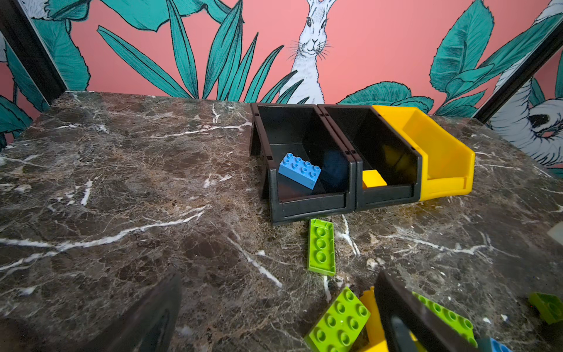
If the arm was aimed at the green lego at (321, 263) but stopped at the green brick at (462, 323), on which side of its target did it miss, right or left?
right

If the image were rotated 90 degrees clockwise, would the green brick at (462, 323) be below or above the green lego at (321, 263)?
below

